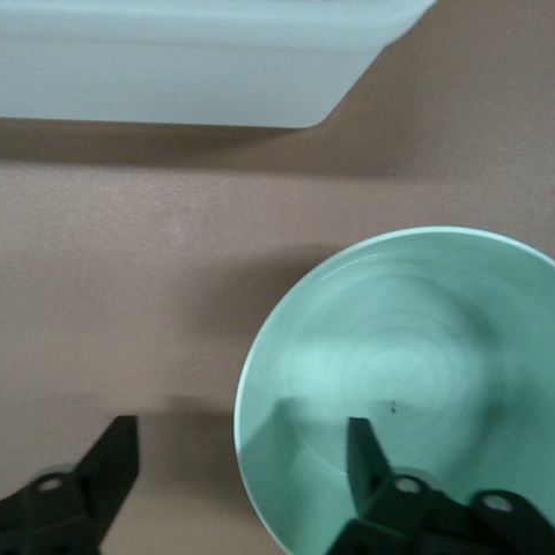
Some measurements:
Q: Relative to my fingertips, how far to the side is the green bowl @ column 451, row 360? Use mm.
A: right by 82 millimetres
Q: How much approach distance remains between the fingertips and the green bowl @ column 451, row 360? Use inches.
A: 0.6 inches
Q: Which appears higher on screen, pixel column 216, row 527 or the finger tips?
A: the finger tips
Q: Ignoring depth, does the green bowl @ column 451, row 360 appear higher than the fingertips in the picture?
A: yes
